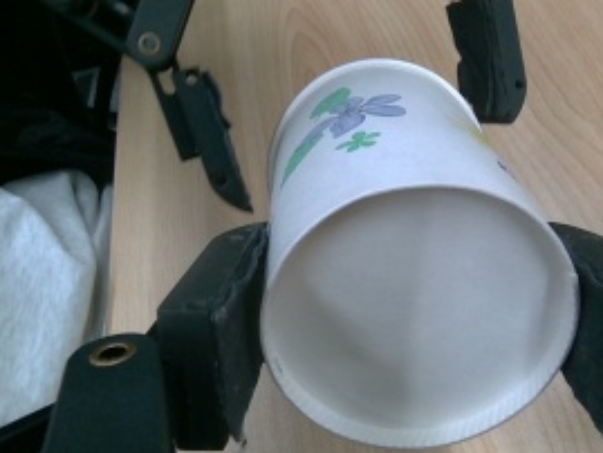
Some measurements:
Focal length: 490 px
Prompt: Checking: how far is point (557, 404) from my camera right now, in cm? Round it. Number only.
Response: 17

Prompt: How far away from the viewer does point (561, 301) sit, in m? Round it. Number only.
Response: 0.07

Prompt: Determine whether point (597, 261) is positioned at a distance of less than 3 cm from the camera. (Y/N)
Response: N

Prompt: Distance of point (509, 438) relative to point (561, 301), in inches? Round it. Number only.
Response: 5

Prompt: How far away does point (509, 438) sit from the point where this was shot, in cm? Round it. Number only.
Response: 17

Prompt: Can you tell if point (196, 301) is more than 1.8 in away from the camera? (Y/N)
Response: Y

